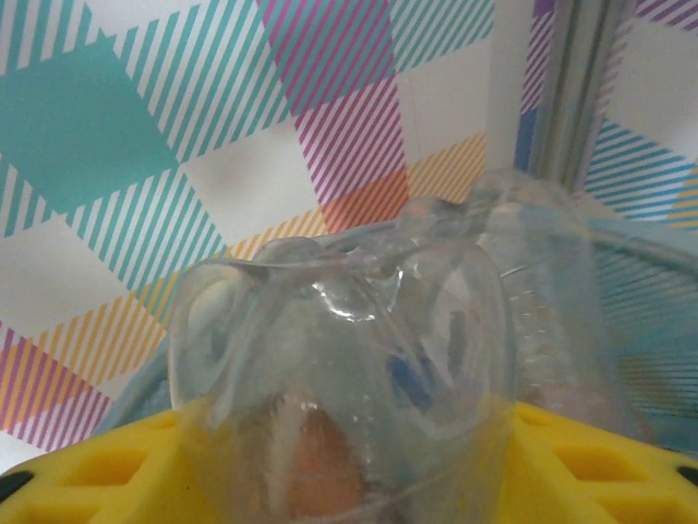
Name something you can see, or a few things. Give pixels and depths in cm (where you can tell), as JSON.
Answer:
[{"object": "clear plastic bottle", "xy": [338, 328]}, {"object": "light-blue liner", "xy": [654, 284], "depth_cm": 16.8}]

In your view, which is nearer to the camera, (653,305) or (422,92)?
(653,305)

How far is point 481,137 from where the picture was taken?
16.11 inches

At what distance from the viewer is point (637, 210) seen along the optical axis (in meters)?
0.405

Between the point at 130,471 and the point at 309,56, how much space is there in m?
0.282

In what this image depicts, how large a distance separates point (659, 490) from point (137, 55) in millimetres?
294

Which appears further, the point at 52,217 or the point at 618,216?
the point at 618,216

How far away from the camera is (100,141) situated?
0.886 feet

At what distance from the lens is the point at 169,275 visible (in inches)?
14.18

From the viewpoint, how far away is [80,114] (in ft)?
0.838

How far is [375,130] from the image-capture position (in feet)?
1.159

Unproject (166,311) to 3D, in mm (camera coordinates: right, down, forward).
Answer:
(-160, 43, 385)

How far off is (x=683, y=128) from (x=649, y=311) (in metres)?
0.245

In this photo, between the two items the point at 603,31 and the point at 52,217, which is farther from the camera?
the point at 603,31

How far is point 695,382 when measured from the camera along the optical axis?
0.567 ft

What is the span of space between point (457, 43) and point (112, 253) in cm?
31.2

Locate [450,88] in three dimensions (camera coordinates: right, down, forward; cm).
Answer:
(9.0, -14.6, 35.8)

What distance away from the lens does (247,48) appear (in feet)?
0.889
